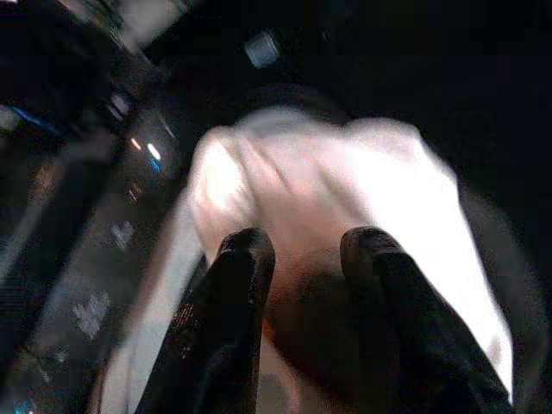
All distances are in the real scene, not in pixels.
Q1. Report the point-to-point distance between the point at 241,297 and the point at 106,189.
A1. The distance of the point at 241,297 from the point at 106,189 is about 31.9 cm.

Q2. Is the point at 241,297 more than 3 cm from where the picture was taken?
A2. Yes

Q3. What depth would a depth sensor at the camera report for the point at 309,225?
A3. The point at 309,225 has a depth from the camera of 11.5 cm.

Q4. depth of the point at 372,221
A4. The point at 372,221 has a depth from the camera of 11.1 cm.

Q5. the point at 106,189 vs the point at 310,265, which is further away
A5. Between the point at 106,189 and the point at 310,265, the greater distance from the camera belongs to the point at 106,189.

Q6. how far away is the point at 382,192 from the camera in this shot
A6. In camera coordinates, the point at 382,192 has a depth of 11.4 cm.

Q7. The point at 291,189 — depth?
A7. As far as I can tell, the point at 291,189 is 11.9 cm from the camera.

